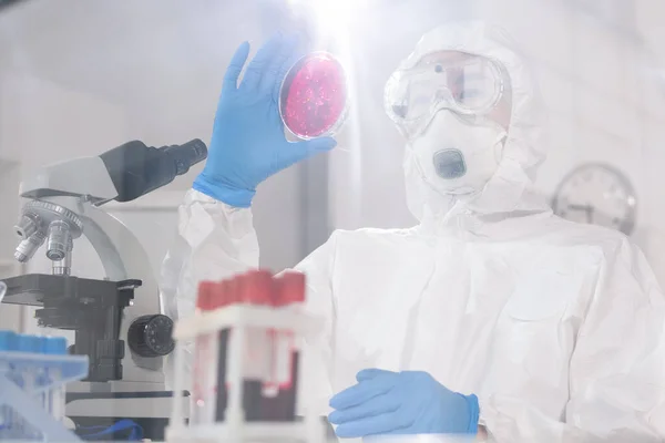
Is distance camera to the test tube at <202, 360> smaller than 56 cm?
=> no
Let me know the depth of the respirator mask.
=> ~130 cm
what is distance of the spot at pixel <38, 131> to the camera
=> ~169 cm
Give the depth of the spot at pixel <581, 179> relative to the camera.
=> ~145 cm
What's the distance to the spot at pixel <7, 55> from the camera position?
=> ~172 cm
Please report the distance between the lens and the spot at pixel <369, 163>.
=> ~150 cm
